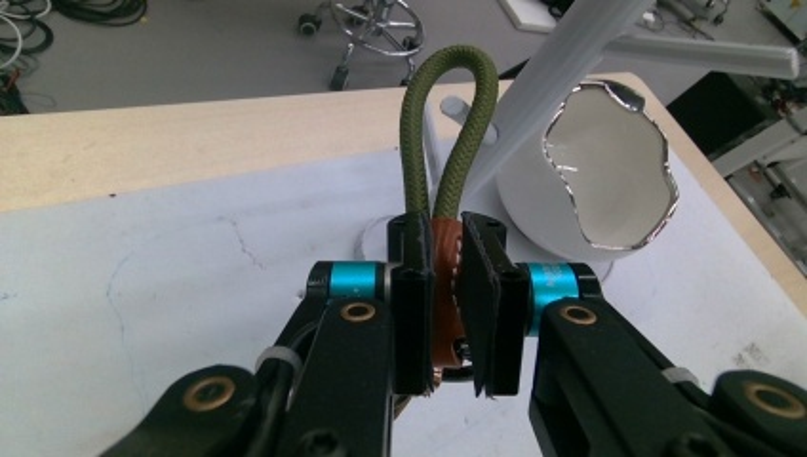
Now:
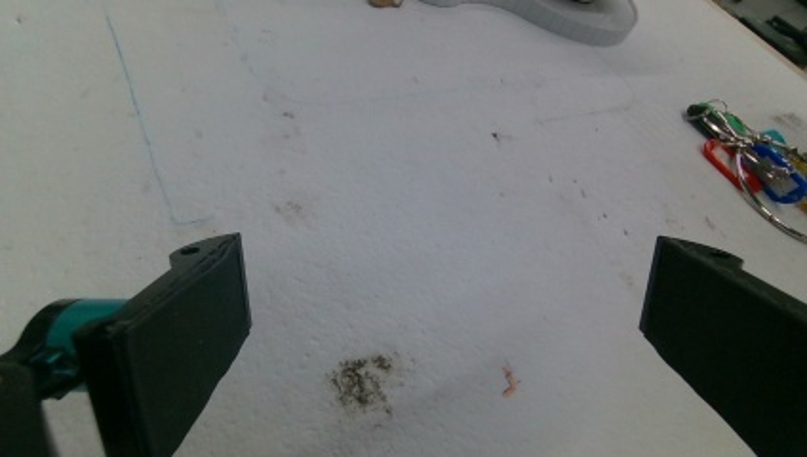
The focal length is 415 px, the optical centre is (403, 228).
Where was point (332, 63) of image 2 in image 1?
out of view
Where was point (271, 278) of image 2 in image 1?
out of view
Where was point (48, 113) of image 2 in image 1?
out of view
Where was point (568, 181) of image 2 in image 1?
out of view
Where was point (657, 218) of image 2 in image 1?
out of view
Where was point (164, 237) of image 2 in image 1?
out of view
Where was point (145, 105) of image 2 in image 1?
out of view
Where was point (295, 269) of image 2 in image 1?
out of view
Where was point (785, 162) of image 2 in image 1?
out of view
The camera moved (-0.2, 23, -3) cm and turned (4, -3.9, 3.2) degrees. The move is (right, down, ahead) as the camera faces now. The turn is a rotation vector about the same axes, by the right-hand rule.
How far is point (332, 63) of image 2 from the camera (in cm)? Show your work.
In image 1: out of view, so can't triangulate
Depth: about 23.1 cm
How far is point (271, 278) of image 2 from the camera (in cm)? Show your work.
In image 1: out of view, so can't triangulate
Depth: about 15.2 cm
